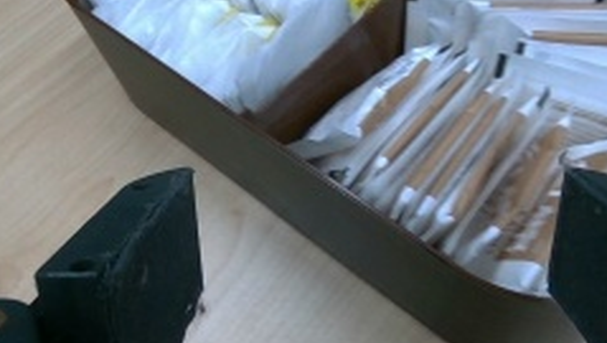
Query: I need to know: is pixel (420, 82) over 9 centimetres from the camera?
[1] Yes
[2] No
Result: 1
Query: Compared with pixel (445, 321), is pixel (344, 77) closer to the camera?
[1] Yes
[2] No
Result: 2
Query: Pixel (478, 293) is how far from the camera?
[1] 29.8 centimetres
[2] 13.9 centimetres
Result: 2
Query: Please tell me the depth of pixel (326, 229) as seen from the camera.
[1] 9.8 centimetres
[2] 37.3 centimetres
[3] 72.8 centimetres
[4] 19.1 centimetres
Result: 4
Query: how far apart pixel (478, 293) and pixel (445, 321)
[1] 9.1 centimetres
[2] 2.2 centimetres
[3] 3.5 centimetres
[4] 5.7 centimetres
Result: 3
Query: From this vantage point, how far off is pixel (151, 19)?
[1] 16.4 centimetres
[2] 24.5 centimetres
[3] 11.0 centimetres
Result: 2
